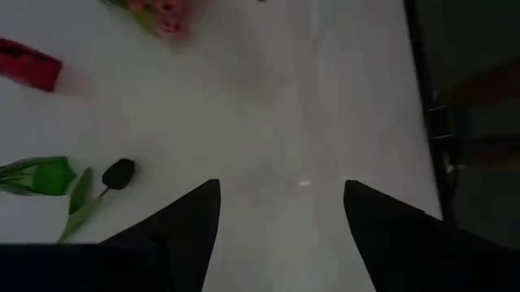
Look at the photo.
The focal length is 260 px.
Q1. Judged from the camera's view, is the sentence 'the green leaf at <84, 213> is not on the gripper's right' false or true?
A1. true

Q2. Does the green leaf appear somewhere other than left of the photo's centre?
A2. no

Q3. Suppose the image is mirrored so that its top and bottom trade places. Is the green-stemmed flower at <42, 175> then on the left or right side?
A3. left

